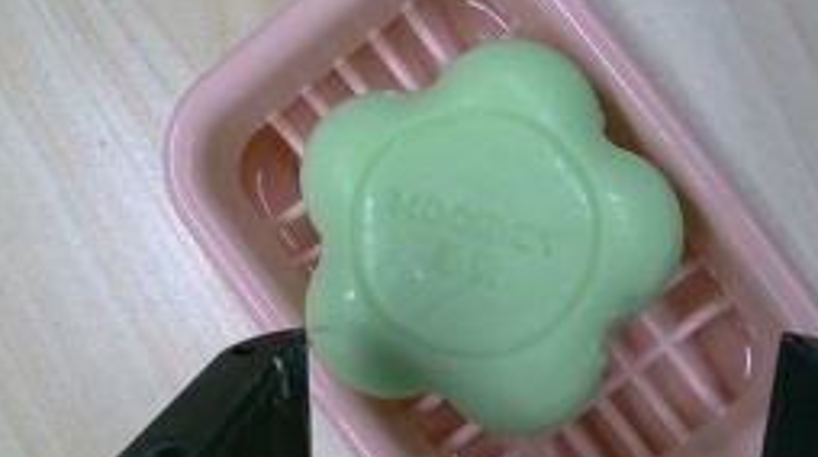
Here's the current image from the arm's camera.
Left/right direction to push the green soap to the pink soap dish @ (272, 114): left.
Vertical direction of the green soap from the pink soap dish @ (272, 114) in the frame: down
